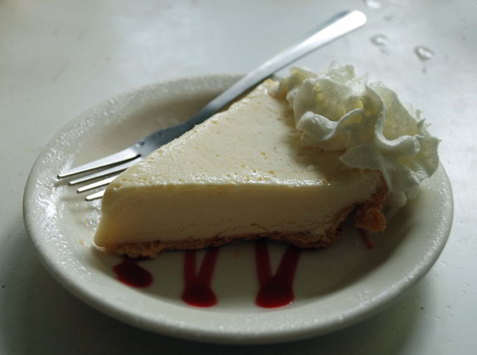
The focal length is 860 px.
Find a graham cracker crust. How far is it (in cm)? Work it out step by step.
Pixel: (299, 240)
Opposite edges: (104, 249), (385, 217)
Span in pixels = sqrt((385 - 104)**2 + (249 - 217)**2) = 283 px
Physical span ~ 11.5 cm
Depth = focal length * physical span / span in pixels = 860 * 11.5 / 283 = 34.9 cm
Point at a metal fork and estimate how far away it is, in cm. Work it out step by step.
Pixel: (212, 107)
Opposite edges: (77, 191), (360, 13)
Span in pixels = sqrt((360 - 77)**2 + (191 - 13)**2) = 334 px
Physical span ~ 15.9 cm
Depth = focal length * physical span / span in pixels = 860 * 15.9 / 334 = 40.9 cm
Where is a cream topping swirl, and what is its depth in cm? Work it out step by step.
Pixel: (363, 126)
Opposite edges: (288, 76), (432, 173)
Span in pixels = sqrt((432 - 288)**2 + (173 - 76)**2) = 174 px
Physical span ~ 7.0 cm
Depth = focal length * physical span / span in pixels = 860 * 7.0 / 174 = 34.6 cm
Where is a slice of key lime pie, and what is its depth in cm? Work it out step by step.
Pixel: (273, 168)
Opposite edges: (100, 221), (425, 127)
Span in pixels = sqrt((425 - 100)**2 + (221 - 127)**2) = 338 px
Physical span ~ 13.7 cm
Depth = focal length * physical span / span in pixels = 860 * 13.7 / 338 = 34.9 cm
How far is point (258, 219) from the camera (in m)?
0.35
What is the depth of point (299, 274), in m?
0.34
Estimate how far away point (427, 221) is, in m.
0.33
